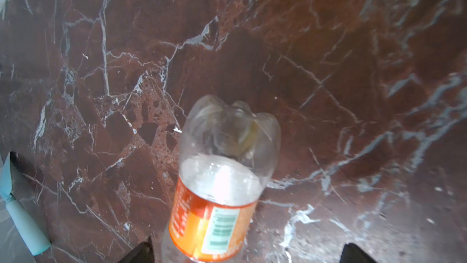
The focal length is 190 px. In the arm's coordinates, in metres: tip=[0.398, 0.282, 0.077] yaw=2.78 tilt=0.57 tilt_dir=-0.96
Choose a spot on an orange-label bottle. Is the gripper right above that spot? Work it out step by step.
Orange-label bottle: pixel (209, 226)
Spot straight below the gripper: (280, 198)
Gap right in the picture ≈ -0.025 m
Gap up in the picture ≈ 0.002 m
Picture right, in the arm's axes = (cos(yaw), sin(yaw)) = (cos(2.78), sin(2.78)) = (-0.935, 0.354)
Picture up, in the arm's axes = (-sin(yaw), cos(yaw)) = (-0.354, -0.935)
Move = gap right × picture right + gap up × picture up = -0.025 × (-0.935, 0.354) + 0.002 × (-0.354, -0.935) = (0.023, -0.011) m
New position = tip + move = (0.398, 0.282) + (0.023, -0.011) = (0.421, 0.271) m
Length of the move = √(0.023² + (-0.011)²) = 0.025 m
Lined up (within 0.02 m)? 0.025 ≥ 0.02, so no
